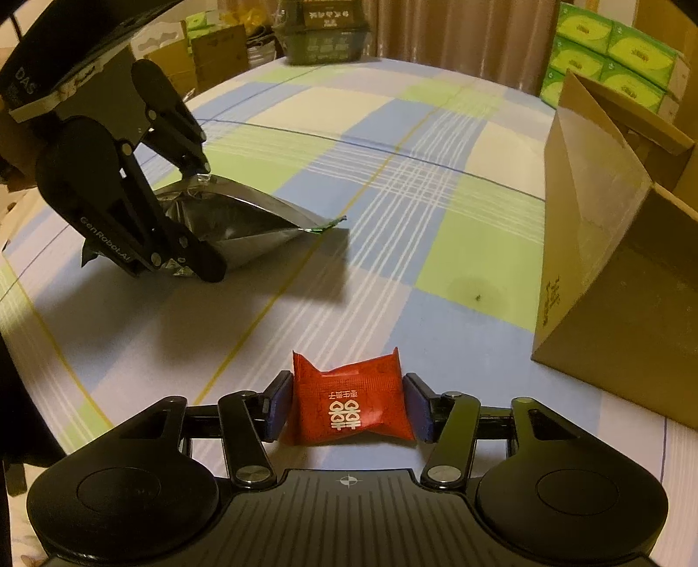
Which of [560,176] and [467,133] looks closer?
[560,176]

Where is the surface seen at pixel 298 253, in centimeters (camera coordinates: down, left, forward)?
(-3.5, 3.4, 22.8)

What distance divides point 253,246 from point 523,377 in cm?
17.7

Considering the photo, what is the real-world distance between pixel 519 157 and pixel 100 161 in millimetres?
406

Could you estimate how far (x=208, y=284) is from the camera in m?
0.212

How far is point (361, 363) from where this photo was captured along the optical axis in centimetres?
14.1

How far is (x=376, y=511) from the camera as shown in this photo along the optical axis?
0.153 ft

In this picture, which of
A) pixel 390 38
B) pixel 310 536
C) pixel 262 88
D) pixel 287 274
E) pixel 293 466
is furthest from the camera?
pixel 390 38

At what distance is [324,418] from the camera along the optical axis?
0.429ft

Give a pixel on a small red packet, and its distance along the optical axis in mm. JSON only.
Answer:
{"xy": [349, 401], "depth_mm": 132}

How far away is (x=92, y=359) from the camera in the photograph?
17.4 centimetres

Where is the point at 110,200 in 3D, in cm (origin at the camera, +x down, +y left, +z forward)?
(-4.5, 10.4, 11.1)

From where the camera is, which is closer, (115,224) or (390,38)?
(115,224)

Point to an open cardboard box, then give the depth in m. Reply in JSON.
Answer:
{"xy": [611, 244], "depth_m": 0.103}

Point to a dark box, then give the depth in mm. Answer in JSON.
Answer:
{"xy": [327, 34], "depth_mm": 495}

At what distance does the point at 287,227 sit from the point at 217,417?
0.365ft

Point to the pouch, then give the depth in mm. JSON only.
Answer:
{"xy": [244, 217], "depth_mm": 169}

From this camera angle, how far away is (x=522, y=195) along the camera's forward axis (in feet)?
0.918

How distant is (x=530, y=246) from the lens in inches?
9.34

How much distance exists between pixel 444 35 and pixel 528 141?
1.224 meters

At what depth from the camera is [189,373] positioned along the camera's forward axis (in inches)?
6.77
